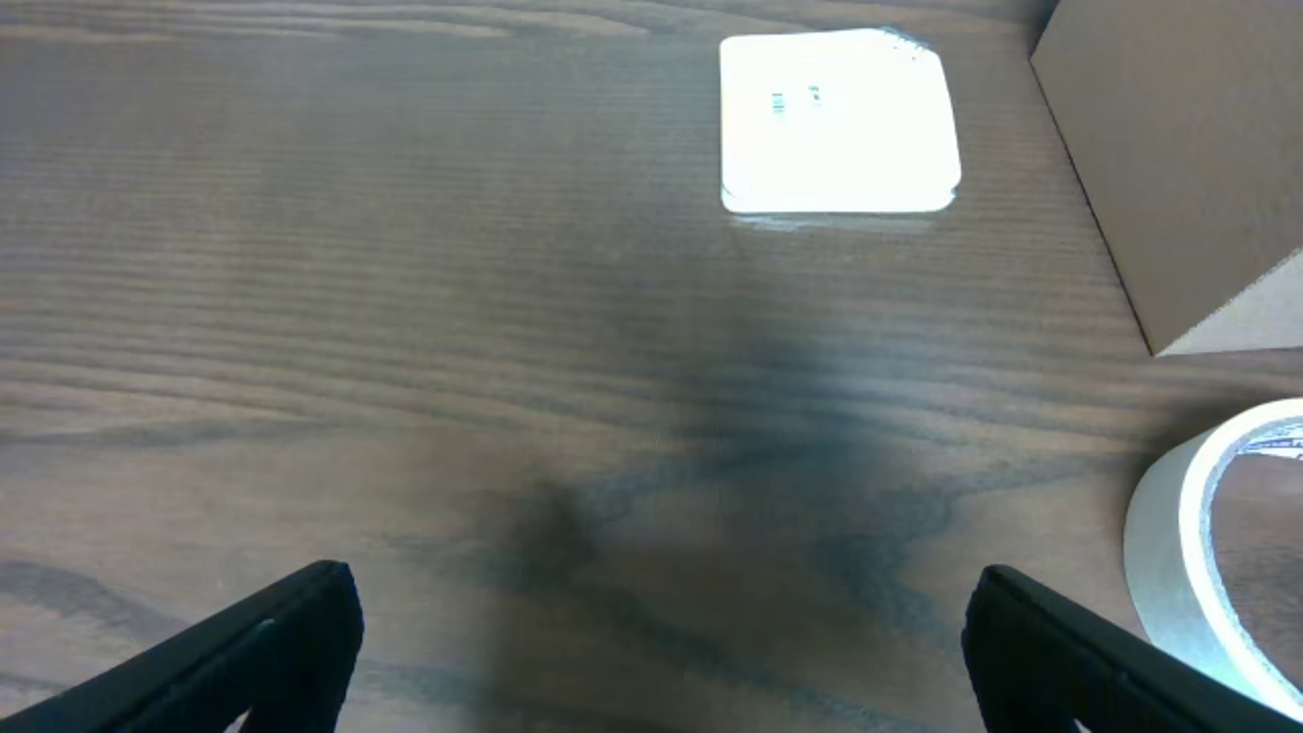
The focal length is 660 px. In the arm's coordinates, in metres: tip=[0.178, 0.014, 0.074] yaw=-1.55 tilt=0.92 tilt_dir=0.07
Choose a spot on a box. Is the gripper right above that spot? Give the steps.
Box: at (1169, 74)
Spot straight below the gripper: (671, 644)
Offset right in the picture ~ 0.142 m
Offset up in the picture ~ 0.146 m
Picture right, in the arm's axes = (cos(yaw), sin(yaw)) = (cos(-1.55), sin(-1.55)) = (0.021, -1.000)
Picture up, in the arm's axes = (-sin(yaw), cos(yaw)) = (1.000, 0.021)
Move = offset right * picture right + offset up * picture up = 0.142 * (0.021, -1.000) + 0.146 * (1.000, 0.021) = (0.149, -0.139) m
Target = tip + move = (0.178, 0.014) + (0.149, -0.139) = (0.327, -0.125) m
Length of the move = sqrt(0.149**2 + (-0.139)**2) = 0.204 m
Lined up (within 0.02 m)? 0.204 >= 0.02, so no
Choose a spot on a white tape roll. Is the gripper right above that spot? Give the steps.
White tape roll: at (1196, 632)
Spot straight below the gripper: (671, 644)
Offset right in the picture ~ 0.121 m
Offset up in the picture ~ 0.002 m
Picture right, in the arm's axes = (cos(yaw), sin(yaw)) = (cos(-1.55), sin(-1.55)) = (0.021, -1.000)
Picture up, in the arm's axes = (-sin(yaw), cos(yaw)) = (1.000, 0.021)
Move = offset right * picture right + offset up * picture up = 0.121 * (0.021, -1.000) + 0.002 * (1.000, 0.021) = (0.005, -0.121) m
Target = tip + move = (0.178, 0.014) + (0.005, -0.121) = (0.183, -0.107) m
Length of the move = sqrt(0.005**2 + (-0.121)**2) = 0.121 m
Lined up (within 0.02 m)? 0.121 >= 0.02, so no
